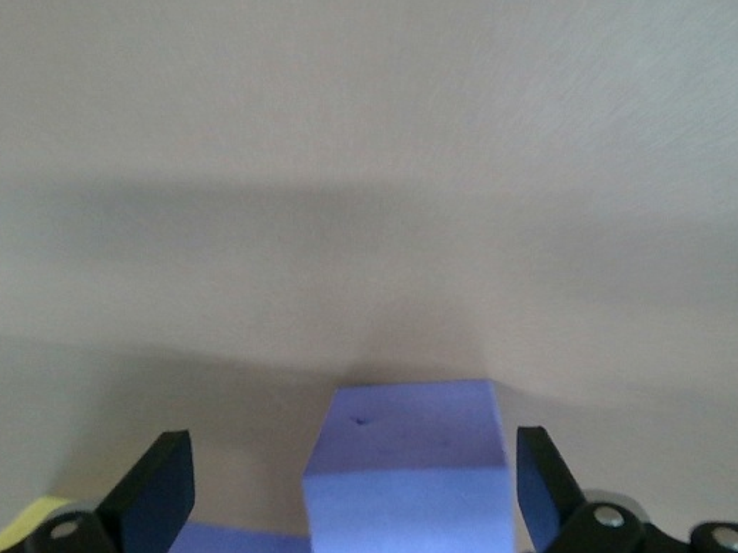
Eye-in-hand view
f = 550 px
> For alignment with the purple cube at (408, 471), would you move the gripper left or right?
right
